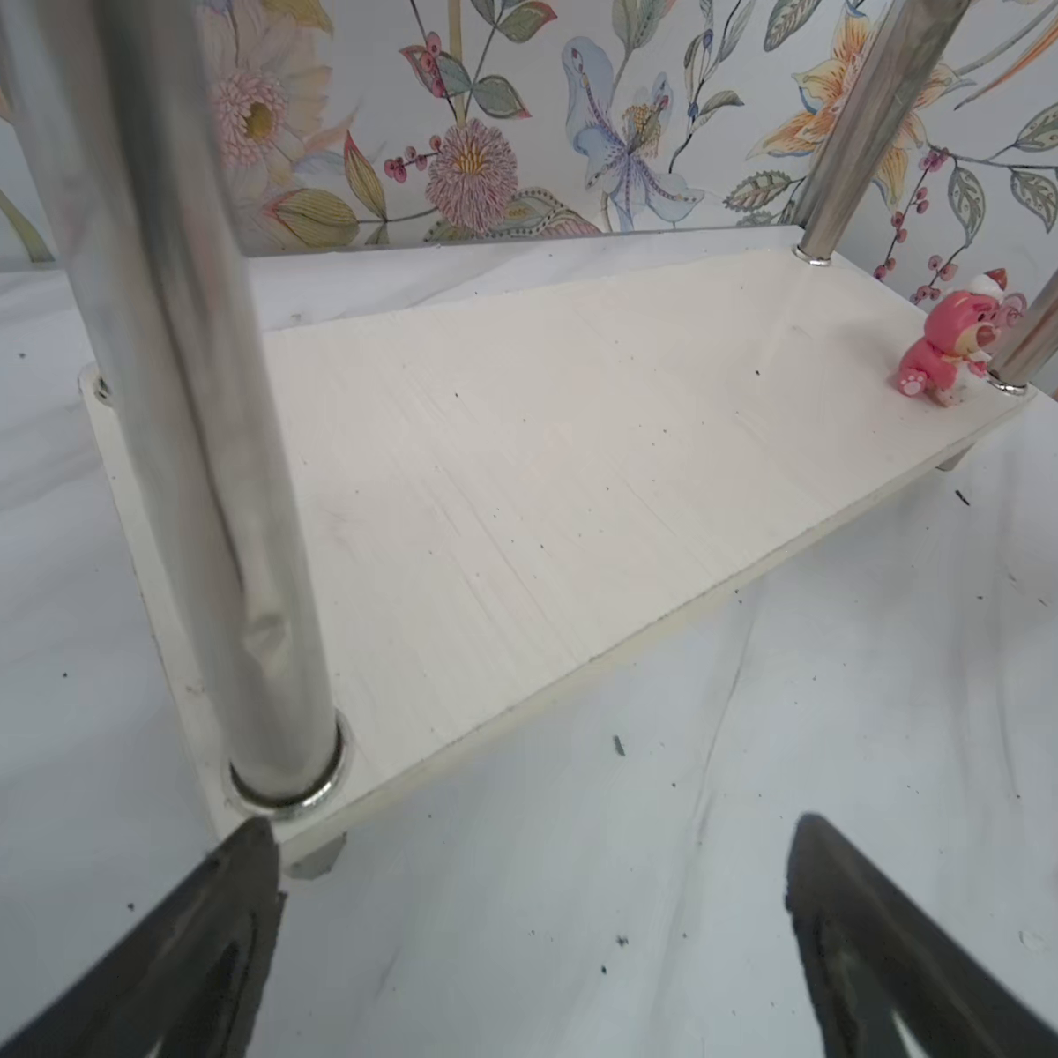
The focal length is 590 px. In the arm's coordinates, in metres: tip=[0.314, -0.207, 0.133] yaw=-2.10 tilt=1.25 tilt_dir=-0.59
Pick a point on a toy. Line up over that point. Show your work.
Toy: pixel (958, 336)
Spot straight below the gripper: (451, 994)
Offset right in the picture: about 0.241 m
Offset up in the picture: about 0.259 m
Picture right, in the arm's axes = (cos(yaw), sin(yaw)) = (cos(-2.10), sin(-2.10)) = (-0.505, -0.863)
Picture up, in the arm's axes = (-sin(yaw), cos(yaw)) = (0.863, -0.505)
Move = offset right * picture right + offset up * picture up = 0.241 * (-0.505, -0.863) + 0.259 * (0.863, -0.505) = (0.102, -0.339) m
Target = tip + move = (0.314, -0.207) + (0.102, -0.339) = (0.416, -0.546) m
Distance to move = sqrt(0.102^2 + (-0.339)^2) = 0.354 m
Lined up before the move (within 0.02 m)? 0.354 >= 0.02, so no
